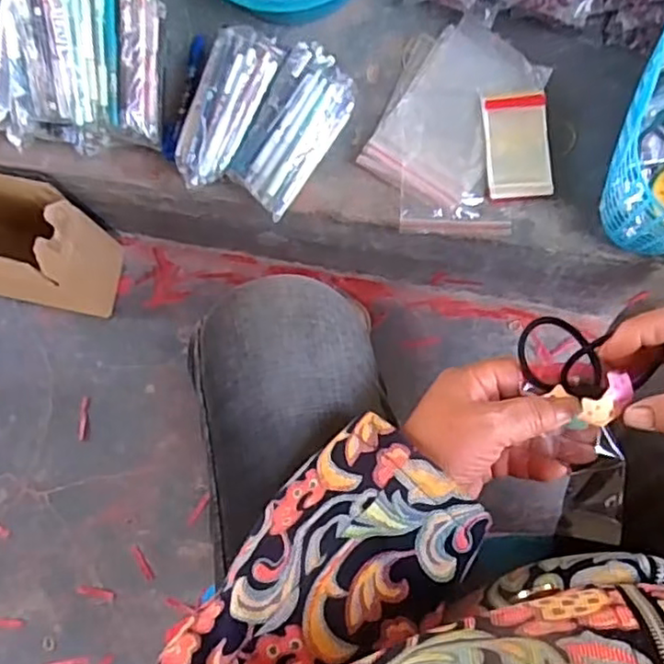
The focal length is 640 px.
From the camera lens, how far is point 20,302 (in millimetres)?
942

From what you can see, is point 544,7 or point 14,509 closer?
point 544,7

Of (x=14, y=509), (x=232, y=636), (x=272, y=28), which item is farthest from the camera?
(x=14, y=509)

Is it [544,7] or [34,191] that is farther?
[34,191]

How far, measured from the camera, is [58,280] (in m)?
0.799

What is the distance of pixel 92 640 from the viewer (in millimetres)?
817

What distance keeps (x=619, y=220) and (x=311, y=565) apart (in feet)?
1.602

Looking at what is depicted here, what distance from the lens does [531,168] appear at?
0.702 meters

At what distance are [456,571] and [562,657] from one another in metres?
0.099

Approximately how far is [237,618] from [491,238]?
513 millimetres

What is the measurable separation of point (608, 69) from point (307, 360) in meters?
0.566

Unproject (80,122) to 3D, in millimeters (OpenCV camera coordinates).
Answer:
(-258, -212, 699)

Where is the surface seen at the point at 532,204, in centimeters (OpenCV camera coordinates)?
(21.7, -13.5, 70.0)

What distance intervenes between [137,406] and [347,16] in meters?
0.564

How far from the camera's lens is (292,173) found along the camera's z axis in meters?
0.708

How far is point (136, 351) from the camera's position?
0.923m

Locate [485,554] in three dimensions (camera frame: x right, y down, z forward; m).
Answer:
(0.139, 0.201, 0.554)

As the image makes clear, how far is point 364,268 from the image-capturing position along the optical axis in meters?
0.840

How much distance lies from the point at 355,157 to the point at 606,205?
0.270m

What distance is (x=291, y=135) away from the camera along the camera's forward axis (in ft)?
2.322

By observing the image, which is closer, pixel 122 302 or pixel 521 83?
pixel 521 83

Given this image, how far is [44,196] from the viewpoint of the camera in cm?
80.4

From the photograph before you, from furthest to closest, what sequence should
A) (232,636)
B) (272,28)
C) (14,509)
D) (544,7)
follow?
(14,509) → (272,28) → (544,7) → (232,636)
